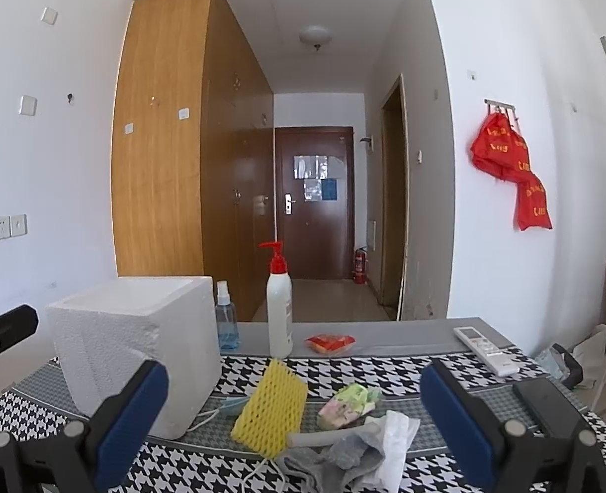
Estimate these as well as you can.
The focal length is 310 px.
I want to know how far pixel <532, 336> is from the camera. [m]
1.356 m
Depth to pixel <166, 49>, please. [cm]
136.4 cm
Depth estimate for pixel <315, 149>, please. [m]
3.813 m
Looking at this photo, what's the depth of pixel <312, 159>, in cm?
383.0 cm
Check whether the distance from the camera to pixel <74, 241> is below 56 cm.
Nope
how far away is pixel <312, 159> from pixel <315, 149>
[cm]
13.8 cm
